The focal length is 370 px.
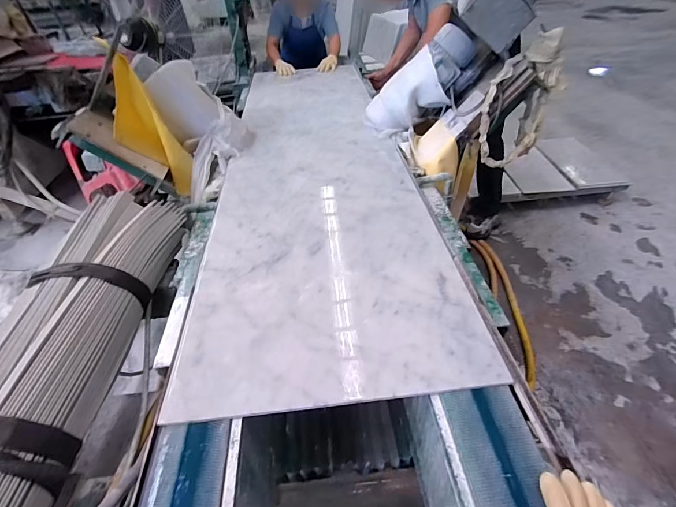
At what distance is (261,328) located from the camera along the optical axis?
72.6 cm

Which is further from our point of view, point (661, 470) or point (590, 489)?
point (661, 470)

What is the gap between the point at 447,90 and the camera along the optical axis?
1.216 metres

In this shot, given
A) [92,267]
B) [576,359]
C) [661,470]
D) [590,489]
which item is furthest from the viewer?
[576,359]

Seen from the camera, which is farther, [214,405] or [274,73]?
[274,73]

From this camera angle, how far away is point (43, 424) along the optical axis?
2.208 feet

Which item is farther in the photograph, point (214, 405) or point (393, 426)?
point (393, 426)

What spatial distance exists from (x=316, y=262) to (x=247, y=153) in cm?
58.8

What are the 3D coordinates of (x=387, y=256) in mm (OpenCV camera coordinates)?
(115, 7, 856)

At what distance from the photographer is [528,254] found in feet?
6.059

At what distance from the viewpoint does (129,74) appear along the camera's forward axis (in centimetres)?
107.7

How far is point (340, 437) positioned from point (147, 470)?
481mm

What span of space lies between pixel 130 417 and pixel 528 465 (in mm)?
926

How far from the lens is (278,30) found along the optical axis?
2.002 m

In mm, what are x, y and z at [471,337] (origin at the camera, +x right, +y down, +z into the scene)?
(247, 156, 679)

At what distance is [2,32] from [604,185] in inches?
128.51

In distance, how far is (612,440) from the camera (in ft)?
3.959

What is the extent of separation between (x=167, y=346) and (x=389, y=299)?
447 millimetres

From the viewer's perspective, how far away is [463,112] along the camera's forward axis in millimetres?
1168

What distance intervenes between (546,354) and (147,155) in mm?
1643

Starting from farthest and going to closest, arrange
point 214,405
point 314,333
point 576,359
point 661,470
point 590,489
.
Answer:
point 576,359 → point 661,470 → point 314,333 → point 214,405 → point 590,489

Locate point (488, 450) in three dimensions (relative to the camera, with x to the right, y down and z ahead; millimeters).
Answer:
(223, 292, 544)

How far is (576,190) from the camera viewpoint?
2.044 metres
